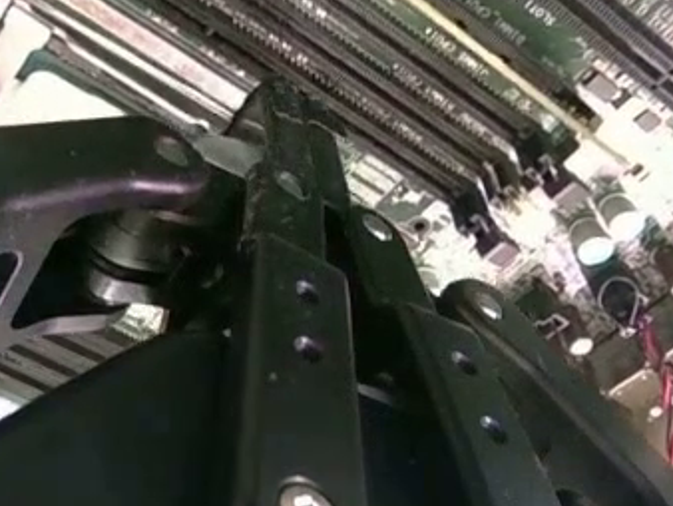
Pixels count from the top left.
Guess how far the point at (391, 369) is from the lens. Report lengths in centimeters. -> about 10 centimeters
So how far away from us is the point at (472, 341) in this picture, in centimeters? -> about 10 centimeters
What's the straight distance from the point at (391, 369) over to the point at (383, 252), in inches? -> about 1 inch
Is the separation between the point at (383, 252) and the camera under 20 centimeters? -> yes
